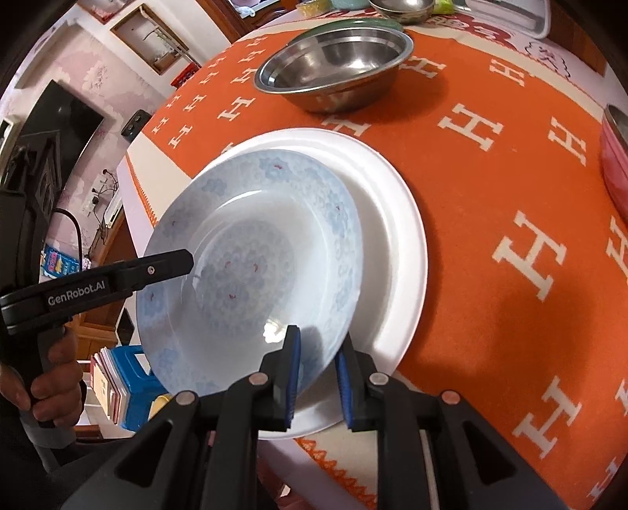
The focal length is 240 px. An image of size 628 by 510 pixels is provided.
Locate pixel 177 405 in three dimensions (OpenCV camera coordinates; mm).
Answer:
(-44, 43, 59)

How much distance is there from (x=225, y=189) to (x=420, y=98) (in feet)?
0.62

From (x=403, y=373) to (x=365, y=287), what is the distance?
0.172ft

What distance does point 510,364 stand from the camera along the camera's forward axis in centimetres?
9.3

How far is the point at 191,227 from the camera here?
0.18 meters

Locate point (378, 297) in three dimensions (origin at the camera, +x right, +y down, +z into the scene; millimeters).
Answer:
(32, 14, 118)

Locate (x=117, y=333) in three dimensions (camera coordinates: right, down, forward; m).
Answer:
(-1.602, 0.515, 1.404)

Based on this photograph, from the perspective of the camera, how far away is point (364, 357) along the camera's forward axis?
94mm

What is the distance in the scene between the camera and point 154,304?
0.523ft

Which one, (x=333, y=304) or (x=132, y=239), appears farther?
(x=132, y=239)

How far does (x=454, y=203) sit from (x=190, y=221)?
20.0cm

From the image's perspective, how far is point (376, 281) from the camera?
0.12m

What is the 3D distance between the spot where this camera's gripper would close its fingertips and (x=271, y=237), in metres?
0.07

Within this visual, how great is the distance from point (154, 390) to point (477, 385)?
0.98m

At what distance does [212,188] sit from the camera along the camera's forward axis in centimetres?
17.4

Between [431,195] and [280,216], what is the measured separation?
0.10 metres

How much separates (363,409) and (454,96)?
0.25 m

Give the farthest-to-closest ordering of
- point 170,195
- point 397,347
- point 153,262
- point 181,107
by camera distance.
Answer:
point 181,107, point 170,195, point 153,262, point 397,347

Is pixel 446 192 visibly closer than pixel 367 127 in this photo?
Yes

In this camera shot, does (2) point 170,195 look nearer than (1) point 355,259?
No

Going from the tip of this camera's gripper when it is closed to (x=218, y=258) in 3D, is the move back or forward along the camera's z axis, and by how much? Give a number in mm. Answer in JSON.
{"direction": "forward", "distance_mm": 42}

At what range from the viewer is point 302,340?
124mm

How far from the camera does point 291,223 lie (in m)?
0.15

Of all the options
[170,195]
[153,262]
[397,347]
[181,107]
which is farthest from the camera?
[181,107]

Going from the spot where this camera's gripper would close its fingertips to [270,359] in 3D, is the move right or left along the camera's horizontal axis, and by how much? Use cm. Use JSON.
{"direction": "left", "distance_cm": 2.0}

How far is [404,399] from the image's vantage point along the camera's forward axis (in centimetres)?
6.4

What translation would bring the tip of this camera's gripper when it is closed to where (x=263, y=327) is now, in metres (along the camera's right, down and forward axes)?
(-0.033, -0.001, 0.014)
